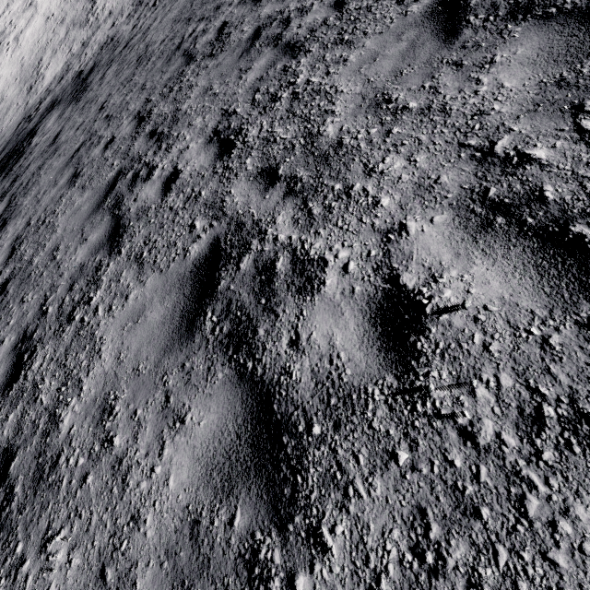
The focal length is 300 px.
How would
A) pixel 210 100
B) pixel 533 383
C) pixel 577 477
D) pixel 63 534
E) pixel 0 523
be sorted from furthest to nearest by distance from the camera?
pixel 210 100
pixel 0 523
pixel 63 534
pixel 533 383
pixel 577 477

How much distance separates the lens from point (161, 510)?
2041 millimetres

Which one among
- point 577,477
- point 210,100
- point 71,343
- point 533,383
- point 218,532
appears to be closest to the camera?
point 577,477

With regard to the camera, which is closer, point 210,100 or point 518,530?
point 518,530

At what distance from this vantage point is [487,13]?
10.0 feet

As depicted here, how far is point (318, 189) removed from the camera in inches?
114

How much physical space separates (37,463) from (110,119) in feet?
29.1

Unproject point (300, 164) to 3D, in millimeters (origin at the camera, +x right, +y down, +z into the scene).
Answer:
(56, -1432, 3238)

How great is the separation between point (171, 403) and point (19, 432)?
2.15 metres

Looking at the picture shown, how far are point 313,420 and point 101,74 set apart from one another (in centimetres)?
1704

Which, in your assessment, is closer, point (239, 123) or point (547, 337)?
point (547, 337)

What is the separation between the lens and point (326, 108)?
354cm

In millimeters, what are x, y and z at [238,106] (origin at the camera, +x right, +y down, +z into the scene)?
(-904, -3006, 4703)

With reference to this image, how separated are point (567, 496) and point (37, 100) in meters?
26.9

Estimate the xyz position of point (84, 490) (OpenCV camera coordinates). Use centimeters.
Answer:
(-173, 161, 242)

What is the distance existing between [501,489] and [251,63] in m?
6.73

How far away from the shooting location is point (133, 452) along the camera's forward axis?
7.83 ft

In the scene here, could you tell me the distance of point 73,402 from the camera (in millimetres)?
3029

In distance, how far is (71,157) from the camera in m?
8.19

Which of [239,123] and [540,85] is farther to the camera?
[239,123]

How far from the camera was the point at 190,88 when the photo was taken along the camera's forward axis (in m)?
6.30

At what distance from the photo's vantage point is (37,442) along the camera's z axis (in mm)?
2975

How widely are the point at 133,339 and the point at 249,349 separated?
151 centimetres
